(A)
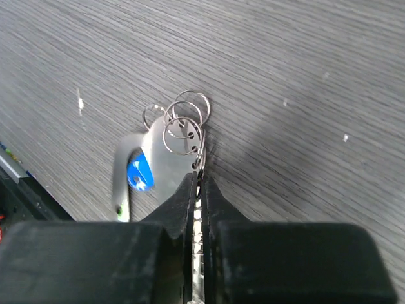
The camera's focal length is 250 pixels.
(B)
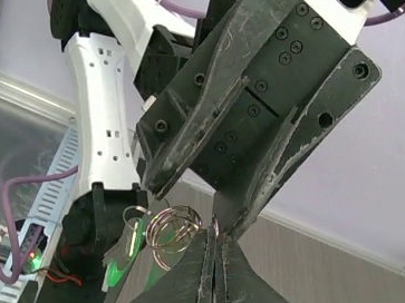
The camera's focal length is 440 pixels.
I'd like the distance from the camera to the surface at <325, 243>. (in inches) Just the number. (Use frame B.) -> 33.8
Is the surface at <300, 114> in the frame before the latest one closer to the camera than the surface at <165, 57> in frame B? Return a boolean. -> true
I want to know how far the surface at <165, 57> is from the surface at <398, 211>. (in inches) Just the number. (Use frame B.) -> 28.8
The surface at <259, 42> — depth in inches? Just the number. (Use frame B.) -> 7.7
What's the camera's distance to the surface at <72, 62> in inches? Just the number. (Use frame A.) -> 8.4
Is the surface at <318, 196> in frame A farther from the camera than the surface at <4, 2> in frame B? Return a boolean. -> false
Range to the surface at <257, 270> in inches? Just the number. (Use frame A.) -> 1.3
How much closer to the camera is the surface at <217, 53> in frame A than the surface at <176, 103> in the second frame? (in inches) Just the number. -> 2.4
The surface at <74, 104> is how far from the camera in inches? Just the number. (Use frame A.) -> 8.5
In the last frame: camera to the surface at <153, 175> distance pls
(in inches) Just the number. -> 6.5
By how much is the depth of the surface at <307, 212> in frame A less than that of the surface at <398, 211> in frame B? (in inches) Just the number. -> 30.1
